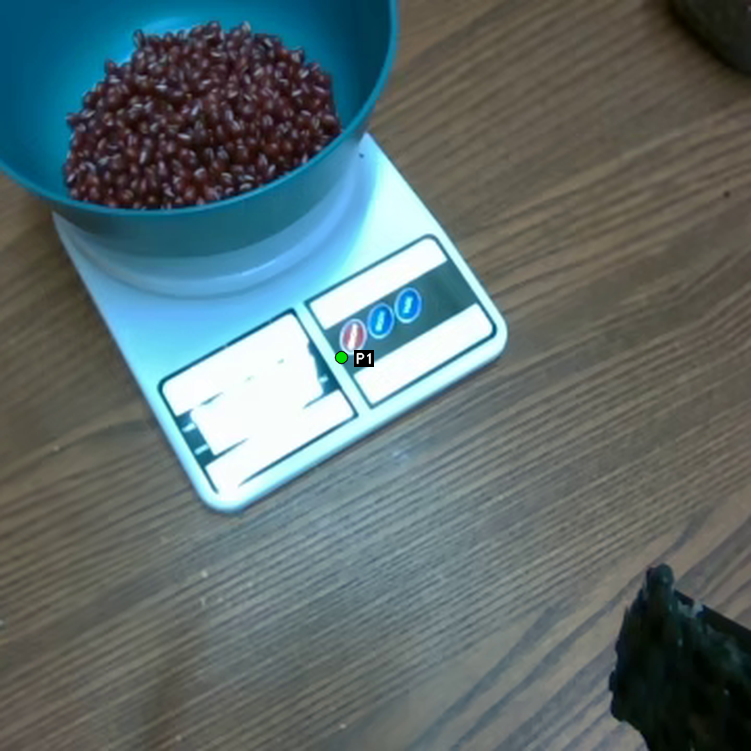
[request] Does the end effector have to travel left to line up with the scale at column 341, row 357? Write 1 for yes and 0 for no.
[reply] 0
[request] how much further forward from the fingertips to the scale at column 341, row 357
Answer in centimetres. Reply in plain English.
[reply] The scale at column 341, row 357 is 19.7 cm ahead.
